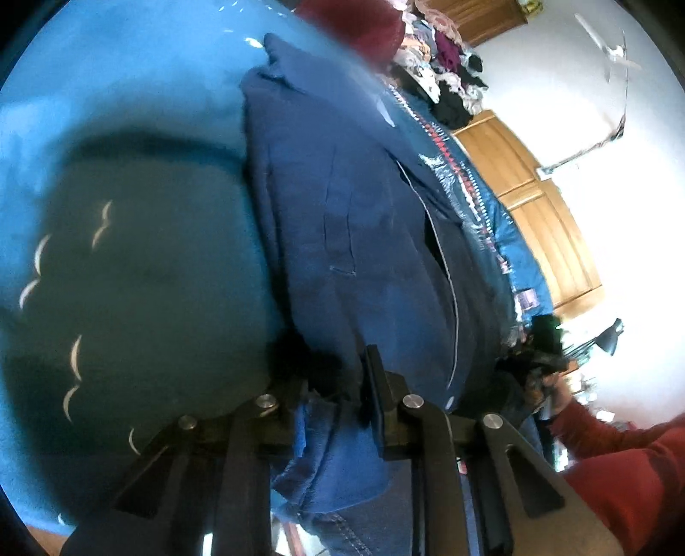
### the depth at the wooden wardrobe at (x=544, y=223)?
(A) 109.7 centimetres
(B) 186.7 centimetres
A

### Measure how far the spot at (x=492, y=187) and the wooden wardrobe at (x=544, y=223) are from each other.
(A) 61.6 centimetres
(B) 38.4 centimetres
B

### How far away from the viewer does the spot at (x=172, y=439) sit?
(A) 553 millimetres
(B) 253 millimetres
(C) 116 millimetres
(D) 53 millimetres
D

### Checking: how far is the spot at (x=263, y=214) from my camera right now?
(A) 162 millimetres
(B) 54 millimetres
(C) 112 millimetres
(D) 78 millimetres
C

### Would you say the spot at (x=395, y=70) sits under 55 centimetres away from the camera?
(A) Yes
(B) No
B

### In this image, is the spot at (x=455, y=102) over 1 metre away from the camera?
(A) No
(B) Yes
B

